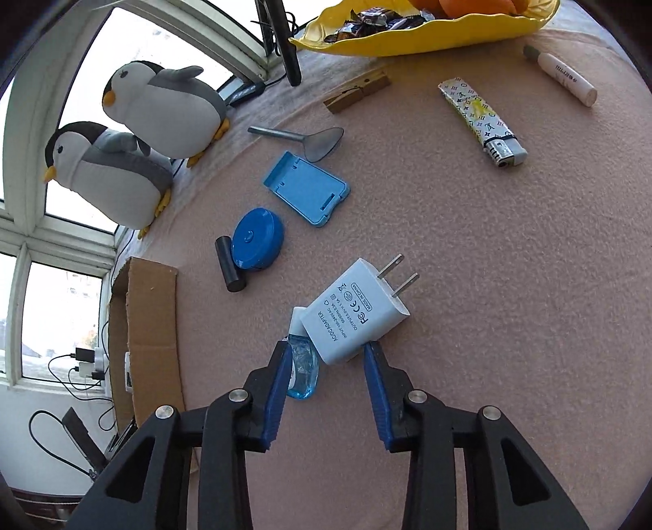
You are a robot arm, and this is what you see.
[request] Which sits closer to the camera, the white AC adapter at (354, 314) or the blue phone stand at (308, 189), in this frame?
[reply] the white AC adapter
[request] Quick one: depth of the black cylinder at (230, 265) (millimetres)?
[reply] approximately 194 millimetres
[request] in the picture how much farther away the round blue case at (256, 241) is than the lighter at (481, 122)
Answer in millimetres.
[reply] approximately 74 millimetres
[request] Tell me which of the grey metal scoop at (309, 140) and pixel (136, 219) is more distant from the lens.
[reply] pixel (136, 219)
